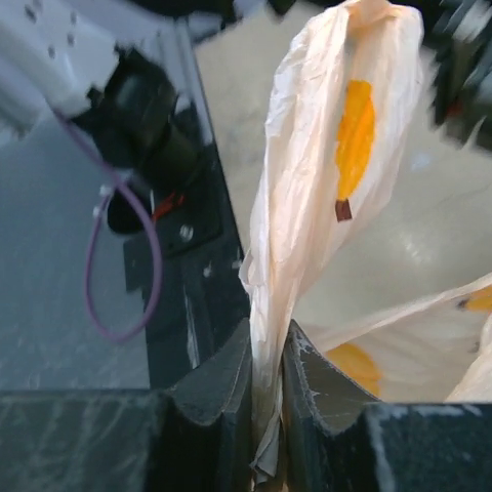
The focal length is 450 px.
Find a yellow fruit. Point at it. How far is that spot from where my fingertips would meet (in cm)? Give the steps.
Where the fingertips would meet: pixel (269, 331), depth ≈ 14.8 cm
Yellow fruit: pixel (355, 137), depth ≈ 11.8 cm
Ahead = object depth - fingertip depth = 11.8 - 14.8 = -3.0 cm
Right of the fingertips ≈ 2.3 cm
Down from the fingertips ≈ -5.6 cm
Total distance = √(ahead² + right² + down²) = √((-3.0)² + 2.3² + (-5.6)²) = 6.8 cm
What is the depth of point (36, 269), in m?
0.531
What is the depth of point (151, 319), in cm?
42.6
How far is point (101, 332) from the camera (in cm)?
44.3
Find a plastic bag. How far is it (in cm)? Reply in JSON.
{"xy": [340, 113], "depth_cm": 11.8}
